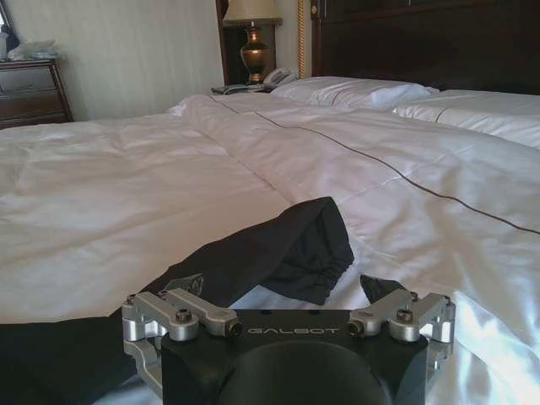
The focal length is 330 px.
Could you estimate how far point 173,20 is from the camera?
328.5 cm

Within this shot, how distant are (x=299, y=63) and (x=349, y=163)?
1963 millimetres

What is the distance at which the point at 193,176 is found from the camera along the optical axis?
782 millimetres

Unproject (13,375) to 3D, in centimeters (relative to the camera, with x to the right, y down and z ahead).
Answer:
(-25.4, 17.2, 33.1)

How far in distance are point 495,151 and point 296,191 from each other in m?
0.400

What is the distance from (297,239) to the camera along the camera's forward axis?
1.357 feet

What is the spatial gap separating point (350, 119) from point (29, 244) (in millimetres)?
793

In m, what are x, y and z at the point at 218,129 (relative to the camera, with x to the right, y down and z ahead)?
(-0.153, -0.247, 1.080)

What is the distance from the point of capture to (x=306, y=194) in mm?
592

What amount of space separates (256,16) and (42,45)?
1.718 meters

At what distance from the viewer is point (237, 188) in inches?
27.94

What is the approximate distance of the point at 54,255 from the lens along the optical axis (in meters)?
0.530

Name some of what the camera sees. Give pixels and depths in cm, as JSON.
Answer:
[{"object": "sleeve cuff", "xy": [312, 245], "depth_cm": 42.2}]

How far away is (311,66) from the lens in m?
2.250

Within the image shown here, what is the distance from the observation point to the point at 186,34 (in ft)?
11.104

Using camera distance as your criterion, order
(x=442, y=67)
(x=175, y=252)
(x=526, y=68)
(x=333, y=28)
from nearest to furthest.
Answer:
(x=175, y=252)
(x=526, y=68)
(x=442, y=67)
(x=333, y=28)

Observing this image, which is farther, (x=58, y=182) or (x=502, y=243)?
(x=58, y=182)

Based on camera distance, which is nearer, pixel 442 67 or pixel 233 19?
pixel 442 67
